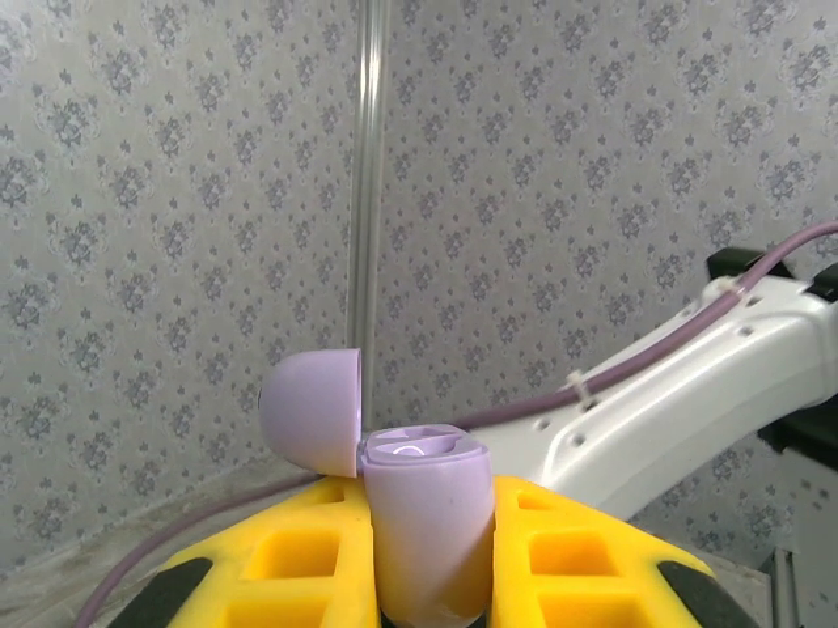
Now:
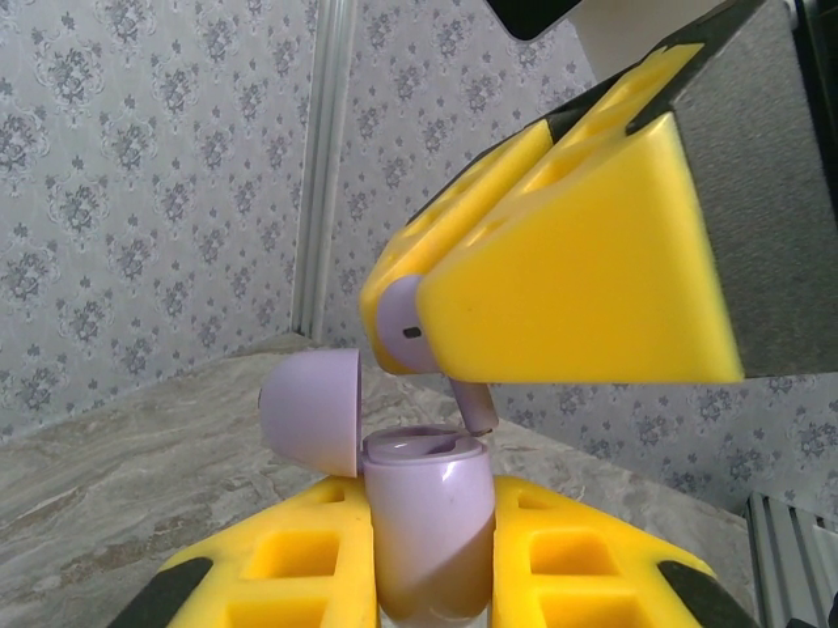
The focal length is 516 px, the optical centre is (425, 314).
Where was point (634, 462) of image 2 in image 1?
[659, 524]
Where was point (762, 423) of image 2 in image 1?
[771, 479]
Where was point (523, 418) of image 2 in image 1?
hidden
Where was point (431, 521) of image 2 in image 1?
moved
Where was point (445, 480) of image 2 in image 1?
moved
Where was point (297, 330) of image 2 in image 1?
hidden
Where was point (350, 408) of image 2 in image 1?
moved
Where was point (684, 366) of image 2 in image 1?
moved
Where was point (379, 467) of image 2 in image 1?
moved
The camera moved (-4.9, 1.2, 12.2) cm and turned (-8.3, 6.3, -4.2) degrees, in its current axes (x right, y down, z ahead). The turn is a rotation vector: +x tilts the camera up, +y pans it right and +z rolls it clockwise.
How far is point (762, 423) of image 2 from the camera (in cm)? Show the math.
In image 1: (771, 479)
Lens distortion: small
Without the rotation = (771, 479) rotated by (8.3, -6.3, 4.2) degrees = (675, 413)
Parallax in x = 675 − 762 = -87 px
Pixels from centre = 675 − 425 = 250 px
Depth = (focal length × move right − pixels from centre × move ahead) / parallax = (516 × (-4.9) − 250 × 12.2) / (-87) = (-2528.4 − 3050) / (-87) = -5578.4 / (-87) = 64.1 cm
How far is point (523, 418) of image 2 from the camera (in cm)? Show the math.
In image 1: hidden, so can't triangulate
Depth ≈ 79.2 cm
